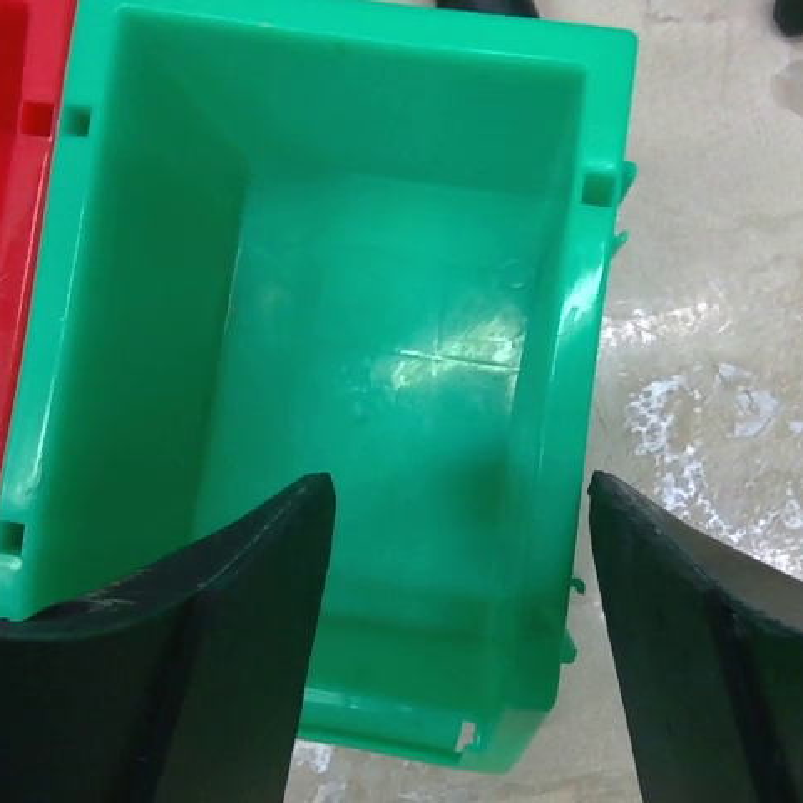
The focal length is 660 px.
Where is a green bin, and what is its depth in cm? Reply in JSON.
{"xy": [402, 335], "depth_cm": 21.1}
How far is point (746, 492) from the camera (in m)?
0.21
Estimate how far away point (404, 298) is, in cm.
21.1
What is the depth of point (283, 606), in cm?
11.0
